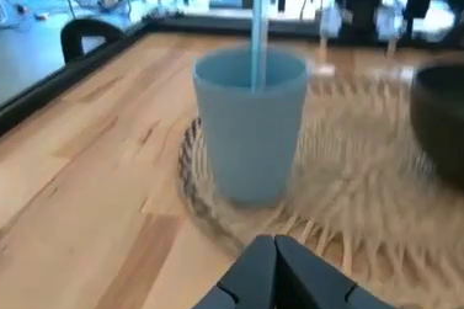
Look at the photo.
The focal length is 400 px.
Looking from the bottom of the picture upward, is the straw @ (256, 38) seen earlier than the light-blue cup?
no
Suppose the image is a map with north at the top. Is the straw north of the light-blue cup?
yes
